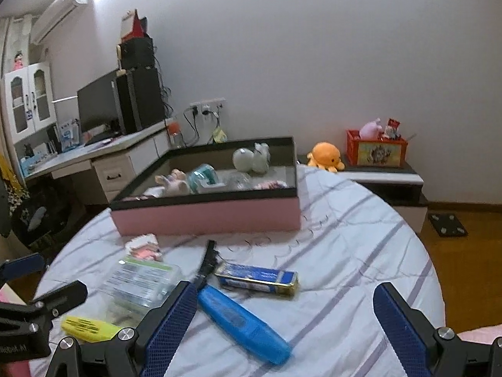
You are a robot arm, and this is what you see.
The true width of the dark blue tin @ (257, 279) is 2 centimetres.
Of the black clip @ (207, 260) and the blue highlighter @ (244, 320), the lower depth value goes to the blue highlighter.
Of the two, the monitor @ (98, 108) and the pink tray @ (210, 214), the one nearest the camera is the pink tray.
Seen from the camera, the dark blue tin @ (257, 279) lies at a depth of 21 centimetres.
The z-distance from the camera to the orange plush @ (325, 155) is 114 centimetres.
